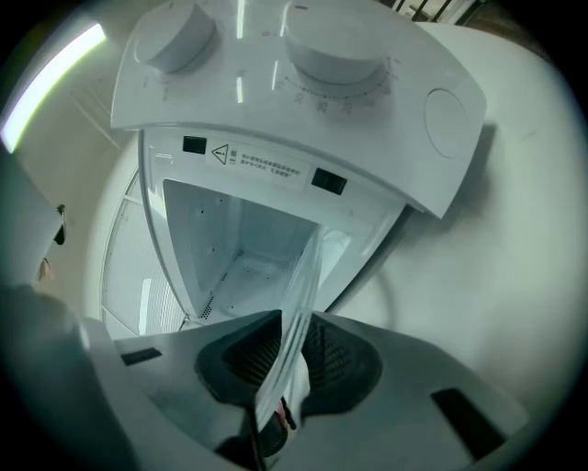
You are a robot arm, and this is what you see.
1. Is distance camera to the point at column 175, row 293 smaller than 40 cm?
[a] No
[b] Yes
b
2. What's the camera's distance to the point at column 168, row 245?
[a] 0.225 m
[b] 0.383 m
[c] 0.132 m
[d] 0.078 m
c
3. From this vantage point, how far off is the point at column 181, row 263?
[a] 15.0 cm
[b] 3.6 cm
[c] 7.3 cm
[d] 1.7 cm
a
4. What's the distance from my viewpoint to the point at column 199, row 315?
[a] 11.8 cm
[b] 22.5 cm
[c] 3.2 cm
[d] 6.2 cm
b
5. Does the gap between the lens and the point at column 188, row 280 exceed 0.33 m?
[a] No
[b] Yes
a
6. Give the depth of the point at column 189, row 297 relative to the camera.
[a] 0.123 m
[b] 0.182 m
b
